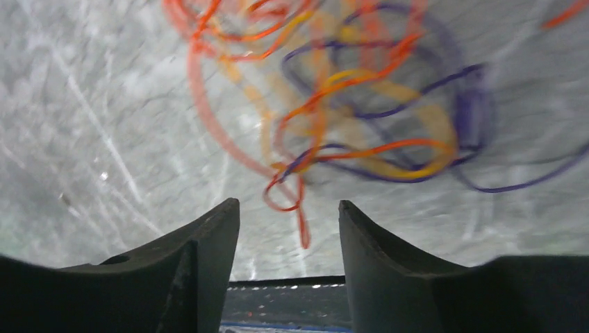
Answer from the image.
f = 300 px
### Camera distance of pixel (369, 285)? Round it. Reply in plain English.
Along the camera's viewing axis, pixel (369, 285) is 0.09 metres out.

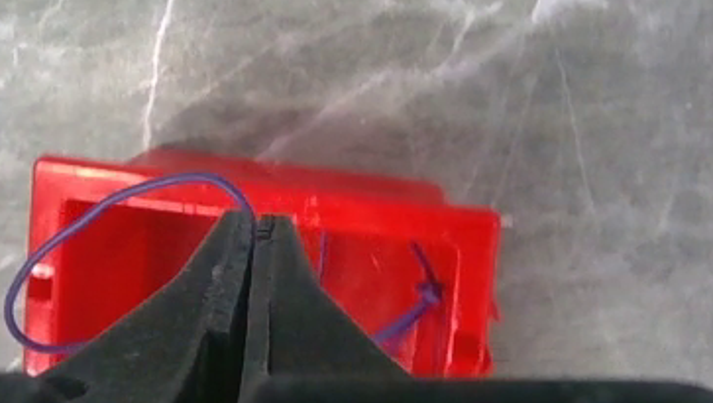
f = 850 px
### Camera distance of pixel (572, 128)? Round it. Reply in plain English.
Along the camera's viewing axis, pixel (572, 128) is 0.29 metres out.

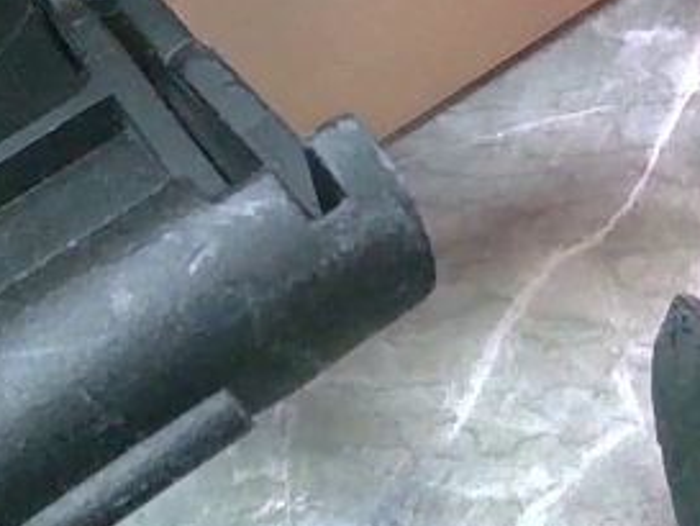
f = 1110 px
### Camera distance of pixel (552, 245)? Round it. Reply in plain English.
Along the camera's viewing axis, pixel (552, 245) is 0.23 metres out.

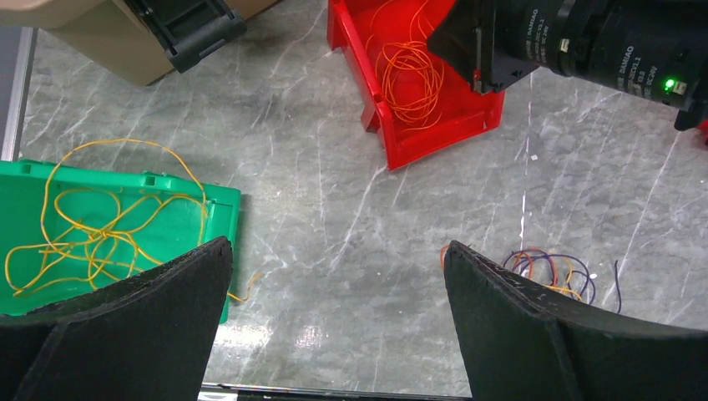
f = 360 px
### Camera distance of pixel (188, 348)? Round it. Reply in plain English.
Along the camera's viewing axis, pixel (188, 348) is 0.11 metres out.

